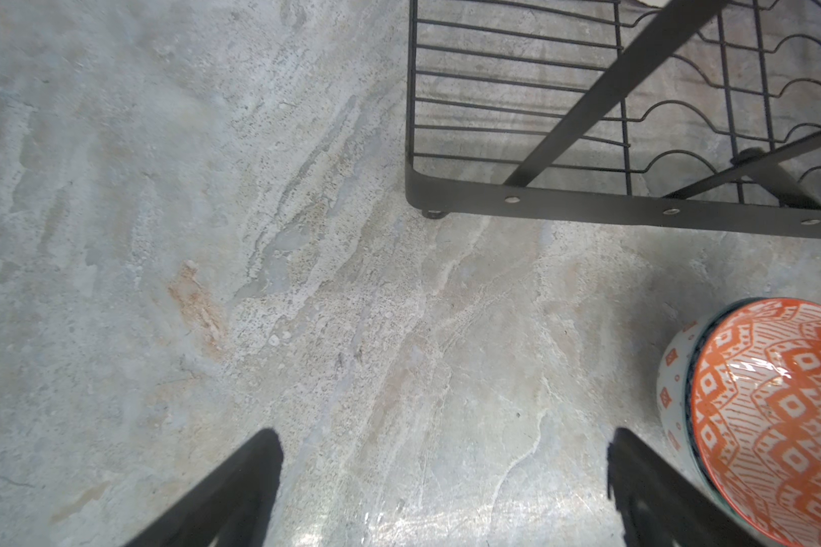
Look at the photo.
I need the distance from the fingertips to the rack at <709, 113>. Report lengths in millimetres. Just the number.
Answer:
320
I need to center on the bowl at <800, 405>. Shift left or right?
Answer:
right
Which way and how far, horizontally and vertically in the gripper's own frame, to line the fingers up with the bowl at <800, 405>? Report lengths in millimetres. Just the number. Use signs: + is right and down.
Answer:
[223, 89]
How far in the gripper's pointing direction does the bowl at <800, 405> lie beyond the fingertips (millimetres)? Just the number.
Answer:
85
